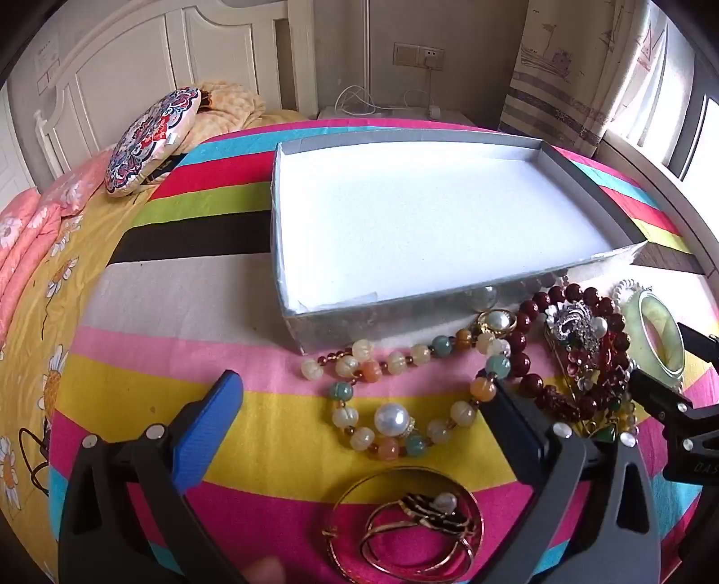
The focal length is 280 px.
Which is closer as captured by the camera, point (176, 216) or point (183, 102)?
point (176, 216)

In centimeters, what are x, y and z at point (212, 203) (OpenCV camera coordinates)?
(-12.2, -7.8, 20.1)

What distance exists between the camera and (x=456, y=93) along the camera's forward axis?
0.761 m

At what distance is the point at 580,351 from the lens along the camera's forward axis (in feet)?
0.358

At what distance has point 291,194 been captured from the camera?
0.191m

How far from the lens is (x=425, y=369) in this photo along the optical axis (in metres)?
0.119

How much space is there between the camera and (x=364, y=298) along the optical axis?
10.1 centimetres

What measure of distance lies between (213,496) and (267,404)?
5.2cm

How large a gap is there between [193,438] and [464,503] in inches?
3.98

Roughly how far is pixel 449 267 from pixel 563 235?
0.388ft

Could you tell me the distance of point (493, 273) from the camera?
0.489 feet

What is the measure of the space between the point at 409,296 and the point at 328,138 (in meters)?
0.170

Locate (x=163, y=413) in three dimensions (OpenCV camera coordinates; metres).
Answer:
(-0.096, 0.058, 0.103)

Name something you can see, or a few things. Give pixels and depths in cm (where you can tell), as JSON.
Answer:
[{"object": "gold bangle", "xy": [405, 525]}, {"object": "multicolored bead bracelet", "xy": [405, 395]}, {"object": "striped bedspread", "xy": [279, 449], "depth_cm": 9.8}]

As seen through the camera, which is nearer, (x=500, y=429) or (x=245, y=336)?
(x=500, y=429)

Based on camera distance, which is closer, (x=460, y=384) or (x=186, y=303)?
(x=460, y=384)

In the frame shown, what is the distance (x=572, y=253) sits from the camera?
6.38 inches

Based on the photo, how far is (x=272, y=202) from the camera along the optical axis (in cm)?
14.1
